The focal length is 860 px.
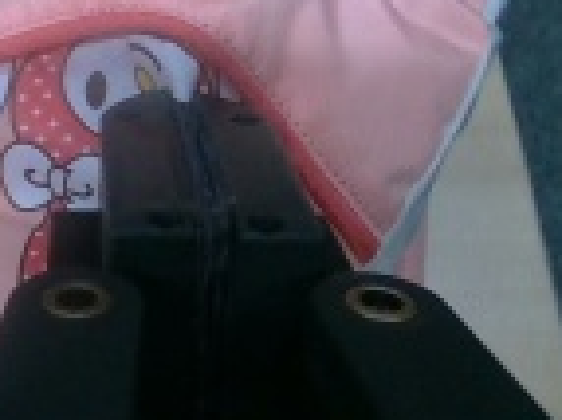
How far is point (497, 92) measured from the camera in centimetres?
24.0

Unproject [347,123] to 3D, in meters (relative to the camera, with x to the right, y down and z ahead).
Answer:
(0.010, -0.015, 0.146)

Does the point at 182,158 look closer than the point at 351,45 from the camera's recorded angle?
Yes

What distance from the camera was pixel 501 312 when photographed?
21.2cm

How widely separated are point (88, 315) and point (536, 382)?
0.505 feet

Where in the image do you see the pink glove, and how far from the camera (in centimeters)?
(167,33), 13.9 centimeters

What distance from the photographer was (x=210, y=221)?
8.4 cm

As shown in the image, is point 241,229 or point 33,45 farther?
point 33,45

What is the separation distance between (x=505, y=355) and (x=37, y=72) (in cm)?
12.4

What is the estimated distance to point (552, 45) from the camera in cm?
104.7

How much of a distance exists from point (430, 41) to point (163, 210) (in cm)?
8.4

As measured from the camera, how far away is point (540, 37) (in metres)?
1.05

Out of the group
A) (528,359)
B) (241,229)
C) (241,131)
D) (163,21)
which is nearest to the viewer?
(241,229)

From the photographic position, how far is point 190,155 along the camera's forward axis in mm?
99

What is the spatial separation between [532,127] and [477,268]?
2.664 feet

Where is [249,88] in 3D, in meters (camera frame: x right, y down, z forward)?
(-0.005, -0.020, 0.140)

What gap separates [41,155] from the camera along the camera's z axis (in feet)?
0.45

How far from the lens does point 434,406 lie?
6.6 cm
